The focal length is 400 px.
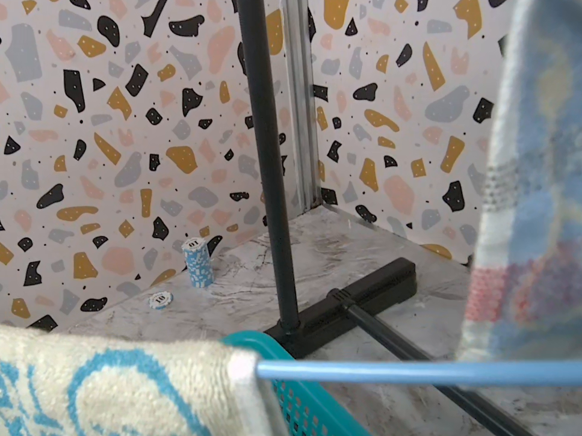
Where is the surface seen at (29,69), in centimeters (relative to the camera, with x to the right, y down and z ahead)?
(-37.6, -20.3, 52.3)

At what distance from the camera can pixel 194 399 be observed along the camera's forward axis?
9.3 centimetres

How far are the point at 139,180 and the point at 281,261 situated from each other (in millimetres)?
346

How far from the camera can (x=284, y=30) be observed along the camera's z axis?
0.741 meters

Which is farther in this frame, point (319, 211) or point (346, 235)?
point (319, 211)

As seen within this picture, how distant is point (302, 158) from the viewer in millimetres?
838

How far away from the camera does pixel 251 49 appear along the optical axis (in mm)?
361

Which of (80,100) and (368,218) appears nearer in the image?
(80,100)

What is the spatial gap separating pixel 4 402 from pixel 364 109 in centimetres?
66.3

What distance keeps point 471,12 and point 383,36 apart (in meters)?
0.123

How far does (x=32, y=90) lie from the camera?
0.531 m

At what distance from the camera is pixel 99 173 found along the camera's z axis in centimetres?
62.0

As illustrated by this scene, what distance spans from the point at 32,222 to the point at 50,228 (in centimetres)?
2.9

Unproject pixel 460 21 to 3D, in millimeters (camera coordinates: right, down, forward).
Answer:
(188, -215, 561)

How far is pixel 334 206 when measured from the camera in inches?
33.99

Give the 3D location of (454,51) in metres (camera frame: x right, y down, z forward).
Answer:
(0.189, -0.189, 0.579)

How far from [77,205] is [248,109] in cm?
34.7

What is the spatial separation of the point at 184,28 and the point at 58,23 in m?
0.196

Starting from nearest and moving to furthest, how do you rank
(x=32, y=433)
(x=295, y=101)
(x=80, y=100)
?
(x=32, y=433) < (x=80, y=100) < (x=295, y=101)

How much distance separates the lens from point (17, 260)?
57.1cm

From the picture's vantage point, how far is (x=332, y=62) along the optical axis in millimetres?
735

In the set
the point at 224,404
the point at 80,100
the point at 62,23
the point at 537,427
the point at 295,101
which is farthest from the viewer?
the point at 295,101

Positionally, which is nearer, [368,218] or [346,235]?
[346,235]
